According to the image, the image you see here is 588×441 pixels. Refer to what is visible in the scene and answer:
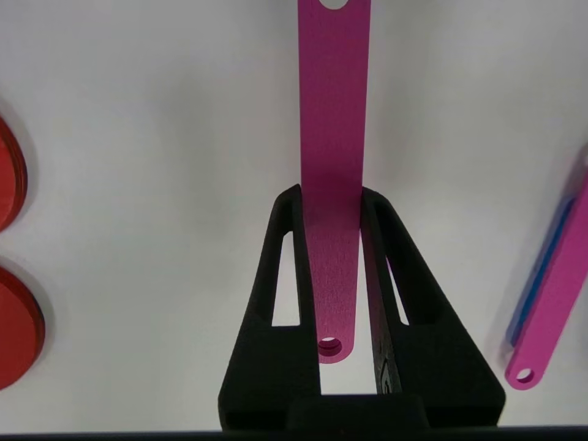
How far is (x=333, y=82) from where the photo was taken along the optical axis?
4.26 inches

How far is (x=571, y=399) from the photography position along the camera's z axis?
0.742ft

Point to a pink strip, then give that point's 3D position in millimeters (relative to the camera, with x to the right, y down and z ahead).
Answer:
(334, 92), at (11, -36, 109)

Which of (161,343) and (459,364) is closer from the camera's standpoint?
(459,364)

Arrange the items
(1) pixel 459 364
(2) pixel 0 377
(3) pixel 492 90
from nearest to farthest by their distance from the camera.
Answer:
(1) pixel 459 364, (3) pixel 492 90, (2) pixel 0 377

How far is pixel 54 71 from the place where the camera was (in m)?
0.159

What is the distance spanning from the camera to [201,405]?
21.3 cm

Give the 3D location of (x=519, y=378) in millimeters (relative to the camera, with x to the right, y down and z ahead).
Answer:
(124, 87, 213)

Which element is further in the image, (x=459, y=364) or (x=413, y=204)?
(x=413, y=204)

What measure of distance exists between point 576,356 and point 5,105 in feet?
1.009

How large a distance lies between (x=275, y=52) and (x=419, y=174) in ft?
0.273

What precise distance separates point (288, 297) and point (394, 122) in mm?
97

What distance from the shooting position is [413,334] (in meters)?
0.077

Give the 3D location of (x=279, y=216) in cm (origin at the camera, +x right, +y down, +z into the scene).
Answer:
(-0.4, -0.1, 11.4)

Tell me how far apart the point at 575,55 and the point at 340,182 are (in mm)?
133

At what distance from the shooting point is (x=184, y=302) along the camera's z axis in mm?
194

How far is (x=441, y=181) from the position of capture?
0.181 m

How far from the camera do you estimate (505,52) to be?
0.542ft
